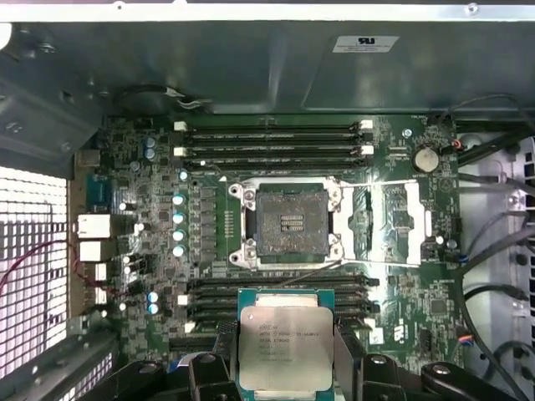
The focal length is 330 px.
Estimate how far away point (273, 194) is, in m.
0.272
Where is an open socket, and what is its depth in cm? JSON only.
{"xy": [290, 221], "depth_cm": 27.2}
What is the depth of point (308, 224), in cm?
27.2
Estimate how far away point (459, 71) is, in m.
0.203
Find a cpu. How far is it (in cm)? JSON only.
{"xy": [281, 347], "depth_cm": 15.1}
